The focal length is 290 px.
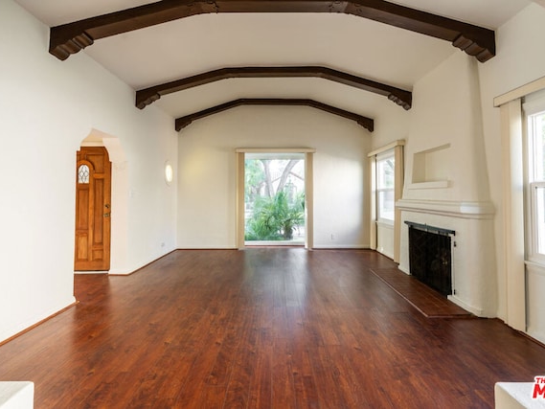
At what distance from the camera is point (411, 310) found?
3089 mm

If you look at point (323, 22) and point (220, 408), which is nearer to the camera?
point (220, 408)

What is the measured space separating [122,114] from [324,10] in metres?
3.11

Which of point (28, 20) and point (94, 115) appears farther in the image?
point (94, 115)

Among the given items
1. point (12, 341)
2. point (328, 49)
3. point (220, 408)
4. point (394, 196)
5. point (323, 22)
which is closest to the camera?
point (220, 408)

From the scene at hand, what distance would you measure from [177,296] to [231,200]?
3499 mm

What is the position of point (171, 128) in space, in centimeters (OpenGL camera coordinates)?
(-217, 163, -635)

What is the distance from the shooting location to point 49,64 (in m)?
2.88

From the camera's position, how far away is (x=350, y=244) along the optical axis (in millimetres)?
6732

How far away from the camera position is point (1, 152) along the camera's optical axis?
236 cm

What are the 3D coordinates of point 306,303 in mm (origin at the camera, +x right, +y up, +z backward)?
(384, -1103, -3293)

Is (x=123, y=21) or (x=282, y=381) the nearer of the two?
(x=282, y=381)

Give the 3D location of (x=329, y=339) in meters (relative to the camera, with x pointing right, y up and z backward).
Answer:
(0.47, -1.12, -2.45)

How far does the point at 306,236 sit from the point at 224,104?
3.45 metres

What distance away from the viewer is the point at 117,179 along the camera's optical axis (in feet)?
14.6

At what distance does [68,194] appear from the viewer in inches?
127

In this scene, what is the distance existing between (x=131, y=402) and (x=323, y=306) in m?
2.02

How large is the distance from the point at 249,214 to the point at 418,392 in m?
7.28

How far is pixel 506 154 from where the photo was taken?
270cm

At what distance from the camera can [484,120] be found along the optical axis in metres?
3.05

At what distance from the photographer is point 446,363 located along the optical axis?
6.89 feet

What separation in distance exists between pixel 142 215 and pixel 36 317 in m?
2.38

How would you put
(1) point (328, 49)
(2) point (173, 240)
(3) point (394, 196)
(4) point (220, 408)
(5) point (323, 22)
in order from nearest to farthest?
(4) point (220, 408), (5) point (323, 22), (1) point (328, 49), (3) point (394, 196), (2) point (173, 240)
